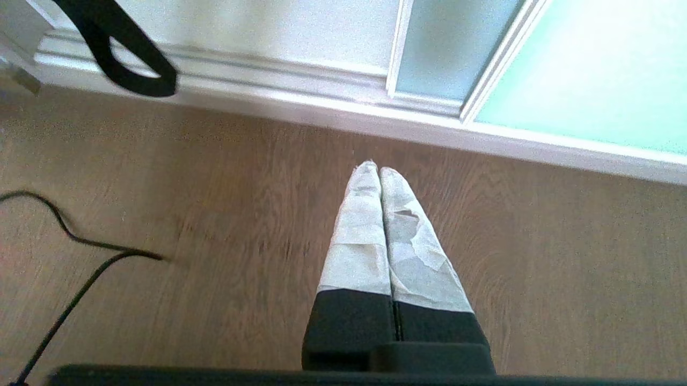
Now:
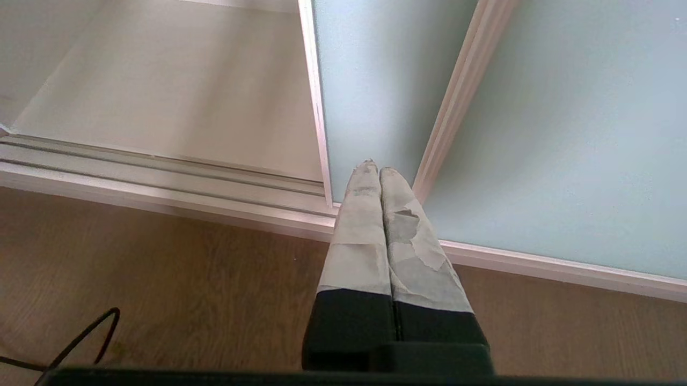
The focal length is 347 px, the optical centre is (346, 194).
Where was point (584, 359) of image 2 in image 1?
[609, 248]
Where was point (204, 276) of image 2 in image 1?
[264, 181]
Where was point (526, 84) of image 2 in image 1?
out of view
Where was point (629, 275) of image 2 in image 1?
[658, 175]
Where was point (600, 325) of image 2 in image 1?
[625, 220]
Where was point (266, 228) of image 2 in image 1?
[317, 137]
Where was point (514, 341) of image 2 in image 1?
[549, 234]
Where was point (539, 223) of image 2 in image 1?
[585, 121]
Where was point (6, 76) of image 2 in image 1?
out of view
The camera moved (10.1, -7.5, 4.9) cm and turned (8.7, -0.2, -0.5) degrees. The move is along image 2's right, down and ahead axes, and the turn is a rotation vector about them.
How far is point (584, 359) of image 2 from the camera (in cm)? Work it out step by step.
Match in image 1: (609, 248)
Lens distortion: small
With the camera's turn undone = (609, 248) rotated by (-8.7, 0.2, 0.5) degrees = (620, 306)
Disparity in y = 306 - 359 = -53 px
Pixels from centre = 306 - 194 = 112 px
Depth = (focal length * move down - pixels from centre * move ahead) / disparity = (347 * (-7.5) - 112 * 4.9) / (-53) = (-2602.5 - 548.8) / (-53) = -3151.3 / (-53) = 59.5 cm
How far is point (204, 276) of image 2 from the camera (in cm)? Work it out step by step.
Match in image 1: (264, 181)
Lens distortion: small
With the camera's turn undone = (264, 181) rotated by (-8.7, 0.2, 0.5) degrees = (265, 233)
Disparity in x = 265 - 204 = 61 px
Pixels from centre = 265 - 346 = -81 px
Depth = (focal length * move right - pixels from centre * move ahead) / disparity = (347 * 10.1 - (-81) * 4.9) / 61 = (3504.7 - (-396.9)) / 61 = 3901.6 / 61 = 64.0 cm
